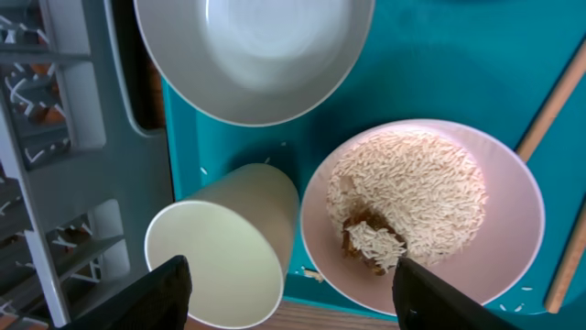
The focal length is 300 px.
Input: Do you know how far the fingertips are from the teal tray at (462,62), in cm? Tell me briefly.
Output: My estimate: 15 cm.
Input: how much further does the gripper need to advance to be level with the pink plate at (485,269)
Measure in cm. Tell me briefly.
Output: Approximately 6 cm.
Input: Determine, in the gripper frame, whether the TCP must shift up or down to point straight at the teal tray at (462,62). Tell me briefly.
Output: You'd move up.
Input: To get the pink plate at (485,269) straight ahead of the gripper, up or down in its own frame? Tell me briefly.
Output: You'd move down.
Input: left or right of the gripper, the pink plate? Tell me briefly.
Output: Right, no doubt.
